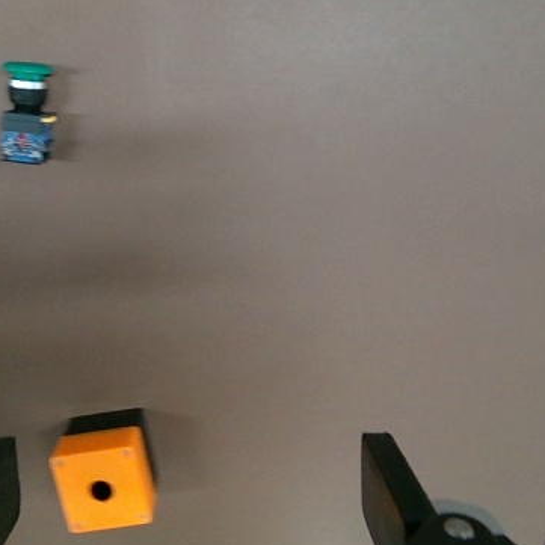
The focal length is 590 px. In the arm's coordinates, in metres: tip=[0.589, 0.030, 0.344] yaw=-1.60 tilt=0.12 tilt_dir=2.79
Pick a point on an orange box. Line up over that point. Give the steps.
Orange box: pixel (101, 473)
Where the gripper would land: (226, 206)
Gap right in the picture: about -0.110 m
Gap up in the picture: about -0.219 m
Picture right, in the arm's axes = (cos(yaw), sin(yaw)) = (cos(-1.60), sin(-1.60)) = (-0.029, -1.000)
Picture up, in the arm's axes = (-sin(yaw), cos(yaw)) = (1.000, -0.029)
Move = gap right * picture right + gap up * picture up = -0.110 * (-0.029, -1.000) + (-0.219) * (1.000, -0.029) = (-0.216, 0.116) m
New position = tip + move = (0.589, 0.030) + (-0.216, 0.116) = (0.373, 0.146) m
Distance to move = sqrt((-0.216)^2 + 0.116^2) = 0.245 m
Already lined up (within 0.02 m)? 0.245 >= 0.02, so no
